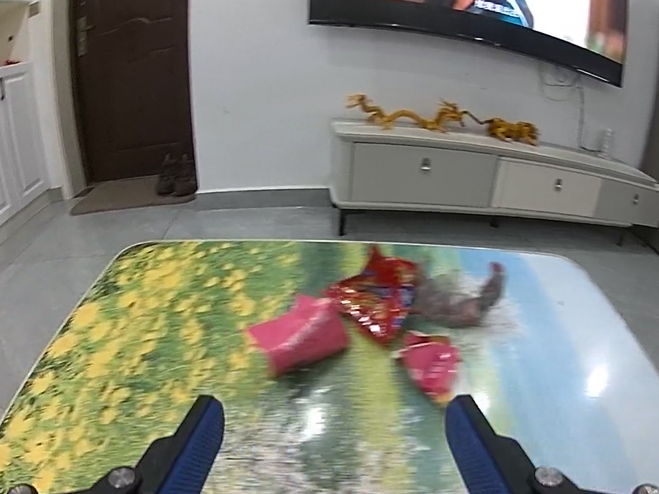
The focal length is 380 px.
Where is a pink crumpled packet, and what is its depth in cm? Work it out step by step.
Position in the image: (301, 337)
Edges: (286, 311), (318, 361)
Size in the image = √((318 − 286)² + (361 − 311)²) = 59 px
Actual size ≈ 4.3 cm
Distance = focal length × actual size ÷ size in the image = 380 × 4.3 ÷ 59 = 27.7 cm
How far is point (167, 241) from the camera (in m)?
0.436
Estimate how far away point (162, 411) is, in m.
0.240
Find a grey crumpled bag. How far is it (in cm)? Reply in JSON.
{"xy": [456, 299], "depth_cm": 31.5}
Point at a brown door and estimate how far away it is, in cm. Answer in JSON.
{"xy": [132, 35], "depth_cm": 157.1}
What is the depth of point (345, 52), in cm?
130.5
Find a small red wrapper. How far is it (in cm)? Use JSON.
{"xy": [431, 365], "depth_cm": 25.5}
